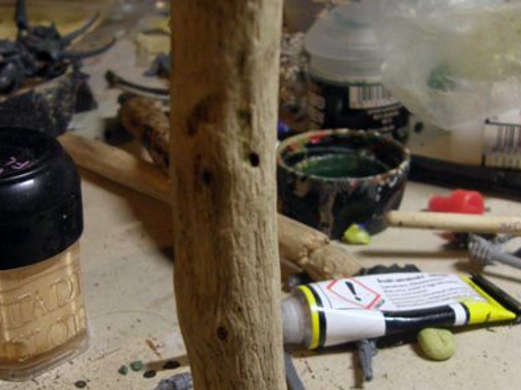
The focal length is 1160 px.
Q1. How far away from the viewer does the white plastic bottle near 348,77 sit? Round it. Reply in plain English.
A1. It's roughly 36 centimetres from the lens.

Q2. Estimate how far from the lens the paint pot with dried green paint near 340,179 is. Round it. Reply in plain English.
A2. Roughly 33 centimetres from the viewpoint.

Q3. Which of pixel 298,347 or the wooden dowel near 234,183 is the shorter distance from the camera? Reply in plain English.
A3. The wooden dowel near 234,183 is in front.

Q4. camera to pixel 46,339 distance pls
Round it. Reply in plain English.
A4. Looks like 28 centimetres.

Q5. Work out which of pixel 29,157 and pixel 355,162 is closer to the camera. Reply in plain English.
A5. pixel 29,157

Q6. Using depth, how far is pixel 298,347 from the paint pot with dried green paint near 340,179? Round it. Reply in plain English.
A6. Approximately 6 centimetres.

